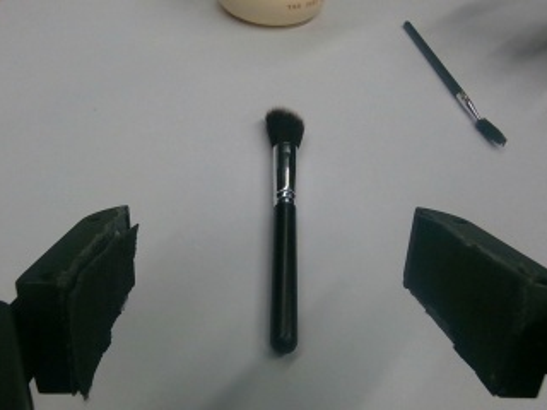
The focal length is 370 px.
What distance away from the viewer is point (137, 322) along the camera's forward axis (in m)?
0.157

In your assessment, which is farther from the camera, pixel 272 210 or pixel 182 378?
pixel 272 210

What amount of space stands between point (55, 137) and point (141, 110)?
0.057 meters

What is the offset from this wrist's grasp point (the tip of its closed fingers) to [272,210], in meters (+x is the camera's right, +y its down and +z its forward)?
(0.001, -0.004, 0.092)

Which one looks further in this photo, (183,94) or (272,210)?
(183,94)

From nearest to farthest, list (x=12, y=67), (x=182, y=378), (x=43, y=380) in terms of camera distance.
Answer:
(x=43, y=380) → (x=182, y=378) → (x=12, y=67)

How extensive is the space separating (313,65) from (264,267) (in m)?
0.189

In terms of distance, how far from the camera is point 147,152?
22.1 centimetres

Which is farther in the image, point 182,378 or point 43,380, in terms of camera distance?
point 182,378

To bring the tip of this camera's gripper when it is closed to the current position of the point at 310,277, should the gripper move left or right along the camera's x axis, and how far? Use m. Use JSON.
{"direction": "right", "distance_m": 0.019}

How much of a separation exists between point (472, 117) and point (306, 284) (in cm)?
19.4

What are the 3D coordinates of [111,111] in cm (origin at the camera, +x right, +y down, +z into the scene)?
(-10.8, -6.3, 23.9)

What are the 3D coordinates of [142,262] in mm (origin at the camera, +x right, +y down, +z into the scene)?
(-64, 28, 176)

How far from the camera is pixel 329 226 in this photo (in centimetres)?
20.5

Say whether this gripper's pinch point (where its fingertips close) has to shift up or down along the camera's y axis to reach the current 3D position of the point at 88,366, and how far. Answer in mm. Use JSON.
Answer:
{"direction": "down", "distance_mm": 23}

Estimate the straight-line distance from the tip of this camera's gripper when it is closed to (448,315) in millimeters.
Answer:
52

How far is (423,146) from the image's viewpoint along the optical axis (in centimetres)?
25.7

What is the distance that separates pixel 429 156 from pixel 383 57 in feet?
0.388

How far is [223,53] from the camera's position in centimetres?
29.8

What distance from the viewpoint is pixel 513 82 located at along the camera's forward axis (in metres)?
0.322

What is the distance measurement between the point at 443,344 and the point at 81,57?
30.4cm

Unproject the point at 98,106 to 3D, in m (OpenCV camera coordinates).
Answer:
(-0.119, -0.067, 0.241)

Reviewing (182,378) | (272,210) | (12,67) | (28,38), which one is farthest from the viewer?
(28,38)

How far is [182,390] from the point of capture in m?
0.143

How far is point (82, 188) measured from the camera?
19.8cm

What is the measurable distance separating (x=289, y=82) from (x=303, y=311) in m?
0.181

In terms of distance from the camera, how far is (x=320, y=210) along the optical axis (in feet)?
0.692
